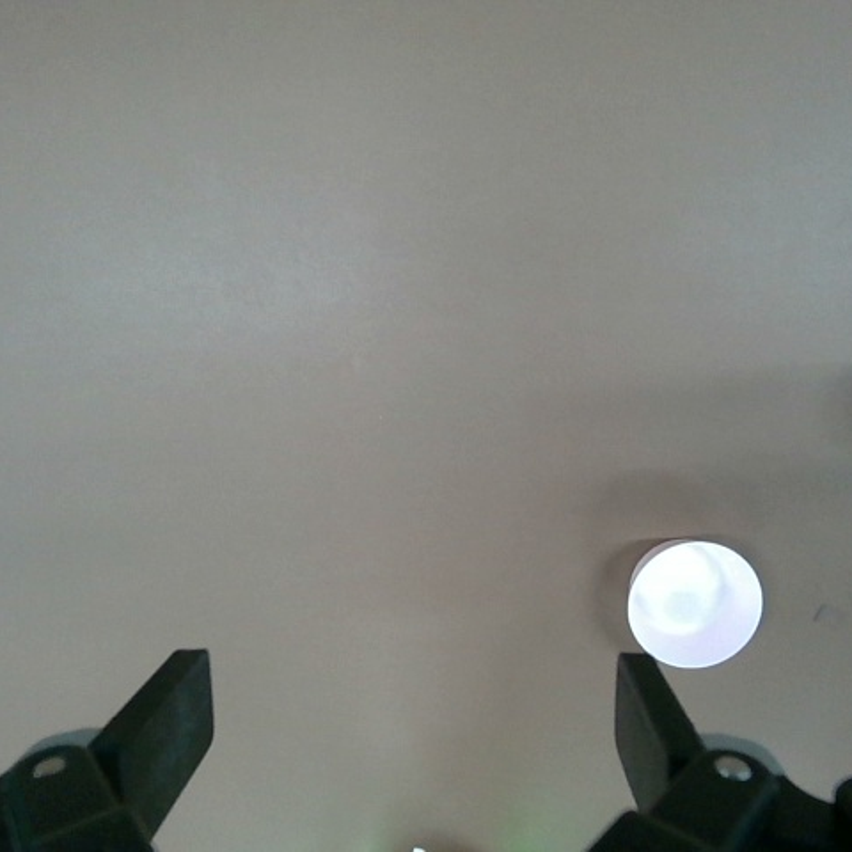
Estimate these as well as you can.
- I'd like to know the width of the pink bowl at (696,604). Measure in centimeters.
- Maybe 12.3cm.
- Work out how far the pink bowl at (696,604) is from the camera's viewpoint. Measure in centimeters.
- 64.4cm or so.
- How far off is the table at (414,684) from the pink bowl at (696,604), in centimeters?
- They're about 28.3cm apart.
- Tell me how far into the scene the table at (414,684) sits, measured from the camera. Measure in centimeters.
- I'd estimate 67.7cm.
